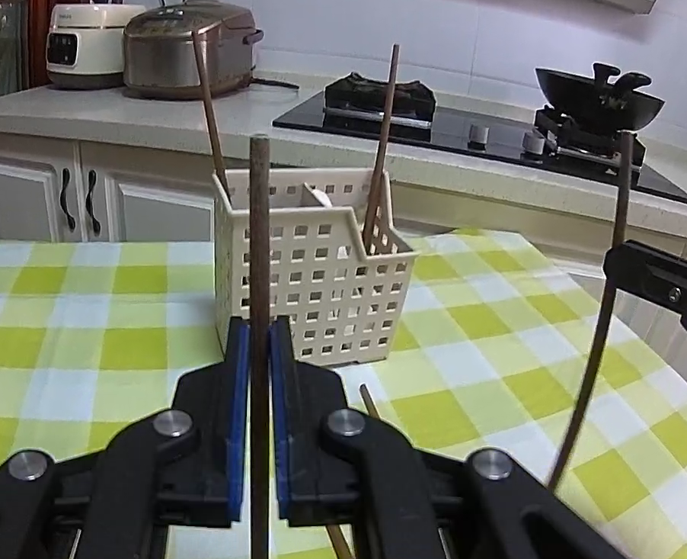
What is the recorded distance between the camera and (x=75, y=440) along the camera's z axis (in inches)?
10.88

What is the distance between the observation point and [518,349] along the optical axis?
45.1 cm

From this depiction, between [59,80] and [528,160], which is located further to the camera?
[59,80]

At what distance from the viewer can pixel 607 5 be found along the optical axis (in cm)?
96.3

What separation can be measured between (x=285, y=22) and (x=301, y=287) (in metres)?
1.05

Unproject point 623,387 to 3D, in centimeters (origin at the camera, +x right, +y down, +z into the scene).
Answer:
(28.6, 11.5, 40.7)

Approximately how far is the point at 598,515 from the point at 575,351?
0.21m

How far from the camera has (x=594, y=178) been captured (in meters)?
0.71

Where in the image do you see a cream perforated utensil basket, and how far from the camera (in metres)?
[316, 284], 0.340 metres

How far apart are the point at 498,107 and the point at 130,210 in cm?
93.3

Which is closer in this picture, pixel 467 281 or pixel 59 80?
pixel 467 281

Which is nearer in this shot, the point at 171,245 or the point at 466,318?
the point at 466,318

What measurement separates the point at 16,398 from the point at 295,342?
226 mm

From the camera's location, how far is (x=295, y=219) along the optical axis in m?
0.30

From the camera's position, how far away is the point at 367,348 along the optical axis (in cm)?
39.7

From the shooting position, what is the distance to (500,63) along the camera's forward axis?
109.7 centimetres

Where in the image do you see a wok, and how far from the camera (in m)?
[598, 96], 0.747 m

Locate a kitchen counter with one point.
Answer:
[110, 110]

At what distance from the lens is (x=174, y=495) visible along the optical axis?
0.207 feet

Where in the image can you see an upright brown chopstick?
(258, 220)

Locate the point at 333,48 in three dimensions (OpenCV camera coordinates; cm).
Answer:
(-1.0, -60.5, 114.0)
